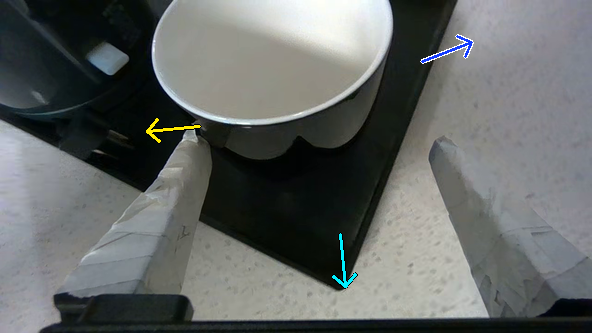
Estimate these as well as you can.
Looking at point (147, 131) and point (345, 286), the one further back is point (147, 131).
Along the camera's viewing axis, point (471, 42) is 224 mm out.
